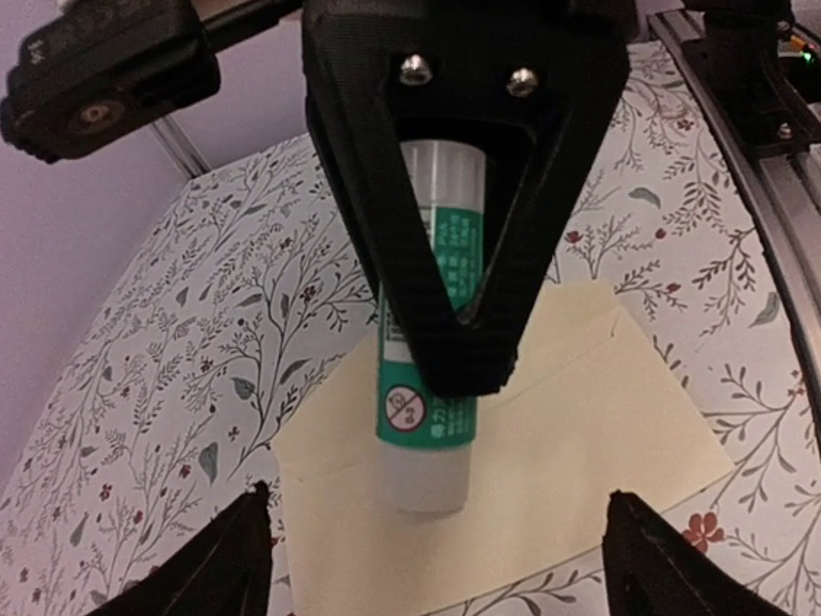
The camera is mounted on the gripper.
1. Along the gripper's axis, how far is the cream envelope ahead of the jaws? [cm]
The cream envelope lies ahead of the gripper tips, along the gripper axis, by 10.8 cm.
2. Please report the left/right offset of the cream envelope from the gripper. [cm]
Measured left/right from the fingertips, the cream envelope sits 7.4 cm to the right.
